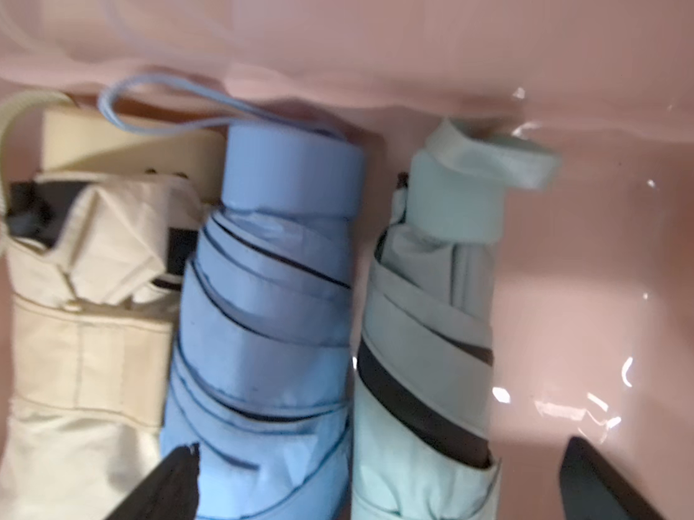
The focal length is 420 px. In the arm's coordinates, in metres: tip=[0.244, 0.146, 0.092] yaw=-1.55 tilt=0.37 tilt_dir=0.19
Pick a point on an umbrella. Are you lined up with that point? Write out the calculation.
Umbrella: pixel (427, 468)
Going straight down, the gripper lands at: (382, 413)
Offset right in the image ~ 0.014 m
Offset up in the image ~ -0.013 m
Image right, in the arm's axes = (cos(yaw), sin(yaw)) = (cos(-1.55), sin(-1.55)) = (0.021, -1.000)
Image up, in the arm's axes = (-sin(yaw), cos(yaw)) = (1.000, 0.021)
Move = offset right * image right + offset up * image up = 0.014 * (0.021, -1.000) + (-0.013) * (1.000, 0.021) = (-0.013, -0.014) m
Goal = tip + move = (0.244, 0.146) + (-0.013, -0.014) = (0.231, 0.132) m
Length of the move = sqrt((-0.013)**2 + (-0.014)**2) = 0.019 m
Lined up (within 0.02 m)? 0.019 < 0.02, so yes
